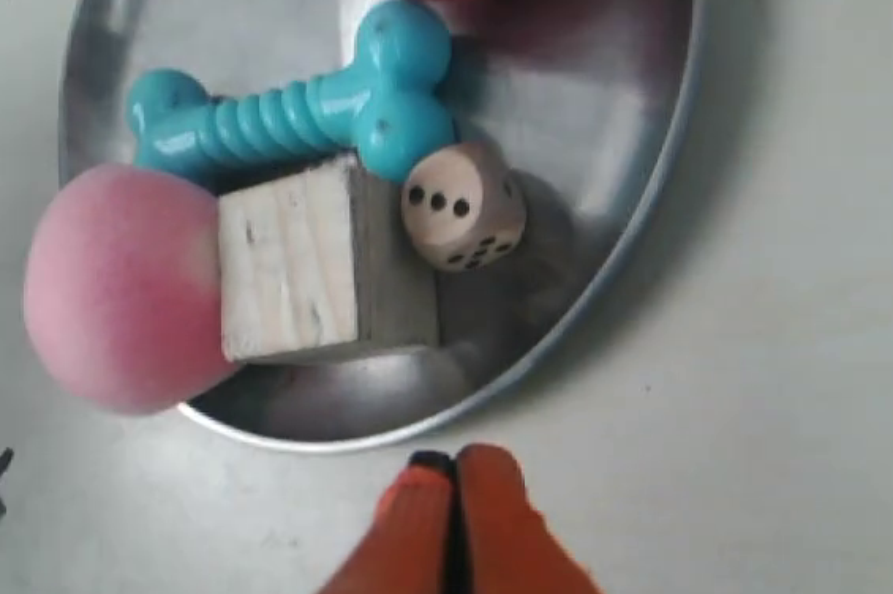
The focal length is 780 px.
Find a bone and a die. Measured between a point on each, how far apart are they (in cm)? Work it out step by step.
Bone: pixel (375, 108), depth ~ 24.6 cm
Die: pixel (463, 199), depth ~ 22.7 cm
Difference across the image ~ 4.2 cm
Depth difference = 24.6 - 22.7 = 1.9 cm
Straight-line distance = sqrt(difference across the image**2 + depth difference**2) = sqrt(4.2**2 + 1.9**2) = 4.6 cm
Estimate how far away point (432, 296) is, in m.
0.26
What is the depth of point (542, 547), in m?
0.09
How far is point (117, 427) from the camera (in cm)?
32.8
